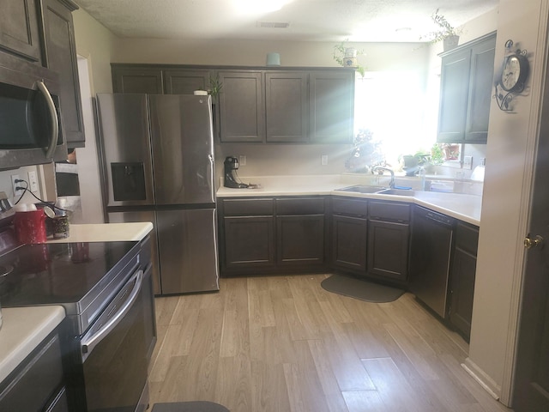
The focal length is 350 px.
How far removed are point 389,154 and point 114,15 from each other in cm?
311

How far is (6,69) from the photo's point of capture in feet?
3.72

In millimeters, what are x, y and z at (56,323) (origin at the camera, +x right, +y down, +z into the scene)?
(-618, 332, 985)

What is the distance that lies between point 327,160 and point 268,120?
911 millimetres

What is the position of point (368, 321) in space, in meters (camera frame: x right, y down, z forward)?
(0.72, 0.88, 2.66)

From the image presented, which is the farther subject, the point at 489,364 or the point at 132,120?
the point at 132,120

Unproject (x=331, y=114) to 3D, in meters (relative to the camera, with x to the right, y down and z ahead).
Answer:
(0.60, -0.96, 3.65)

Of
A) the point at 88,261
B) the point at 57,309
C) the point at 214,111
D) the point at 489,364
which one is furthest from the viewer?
the point at 214,111

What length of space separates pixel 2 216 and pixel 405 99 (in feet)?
12.8

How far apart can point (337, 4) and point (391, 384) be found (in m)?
2.74

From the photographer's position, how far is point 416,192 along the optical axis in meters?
3.40

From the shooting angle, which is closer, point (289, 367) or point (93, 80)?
point (289, 367)

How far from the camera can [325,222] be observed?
3.52 meters

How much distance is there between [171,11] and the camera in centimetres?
288

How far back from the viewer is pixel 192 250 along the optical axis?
3.16 metres

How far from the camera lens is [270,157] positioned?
13.0 ft

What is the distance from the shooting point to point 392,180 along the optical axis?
354 cm

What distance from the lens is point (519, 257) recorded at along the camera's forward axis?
1703 mm

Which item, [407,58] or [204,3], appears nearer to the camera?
[204,3]

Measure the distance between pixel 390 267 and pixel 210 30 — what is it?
2833mm

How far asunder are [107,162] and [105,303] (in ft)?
6.59

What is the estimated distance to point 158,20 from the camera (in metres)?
3.08

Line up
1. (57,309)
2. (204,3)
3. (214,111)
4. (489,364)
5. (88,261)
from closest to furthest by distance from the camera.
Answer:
(57,309)
(88,261)
(489,364)
(204,3)
(214,111)
